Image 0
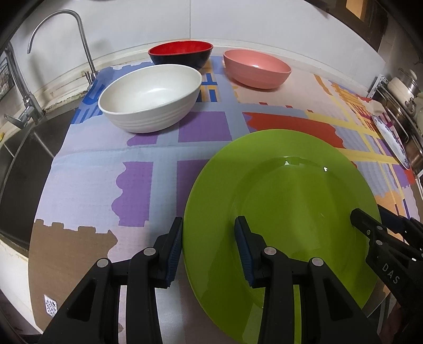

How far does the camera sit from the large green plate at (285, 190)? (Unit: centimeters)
14.5
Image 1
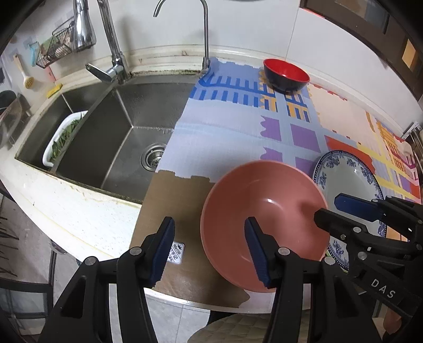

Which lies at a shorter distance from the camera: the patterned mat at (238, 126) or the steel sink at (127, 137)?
patterned mat
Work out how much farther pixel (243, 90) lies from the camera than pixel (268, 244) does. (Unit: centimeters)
24.9
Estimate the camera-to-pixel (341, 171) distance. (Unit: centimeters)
22.0
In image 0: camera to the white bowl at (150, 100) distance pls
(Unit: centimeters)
20.7
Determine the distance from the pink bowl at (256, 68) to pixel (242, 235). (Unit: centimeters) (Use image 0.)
23.4
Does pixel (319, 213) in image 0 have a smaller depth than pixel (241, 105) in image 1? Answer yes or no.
yes
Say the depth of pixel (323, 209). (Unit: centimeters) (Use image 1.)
11.6
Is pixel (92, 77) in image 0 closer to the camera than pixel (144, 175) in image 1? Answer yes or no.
yes
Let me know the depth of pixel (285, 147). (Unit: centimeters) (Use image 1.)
25.9
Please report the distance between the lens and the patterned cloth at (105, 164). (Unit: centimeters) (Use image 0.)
16.2
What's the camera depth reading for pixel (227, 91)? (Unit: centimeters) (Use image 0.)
24.5
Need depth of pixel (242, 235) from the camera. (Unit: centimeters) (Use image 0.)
9.3
